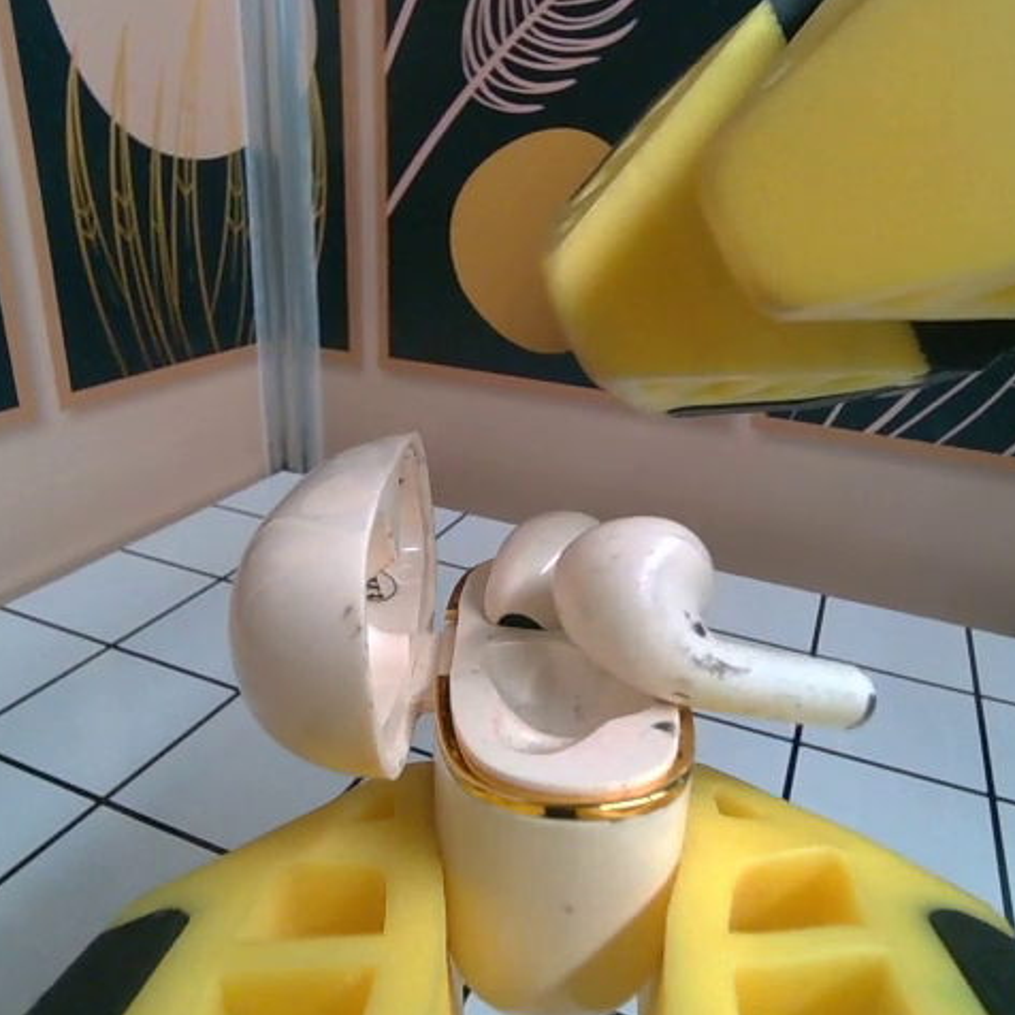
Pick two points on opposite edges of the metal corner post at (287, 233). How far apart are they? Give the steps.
Physical size ≈ 5.8 cm
Opposite edges: (251, 235), (315, 232)
Size in pixels = √((315 − 251)² + (235 − 232)²) = 64 px
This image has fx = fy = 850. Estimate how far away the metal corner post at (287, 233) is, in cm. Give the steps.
Distance = focal length × physical size / size in pixels = 850 × 5.8 / 64 = 77.0 cm
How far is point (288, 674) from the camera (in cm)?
6.7
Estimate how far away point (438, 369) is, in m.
0.779
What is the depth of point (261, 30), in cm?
70.8
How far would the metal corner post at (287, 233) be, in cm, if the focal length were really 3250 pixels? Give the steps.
Distance = focal length × physical size / size in pixels = 3250 × 5.8 / 64 = 294.5 cm
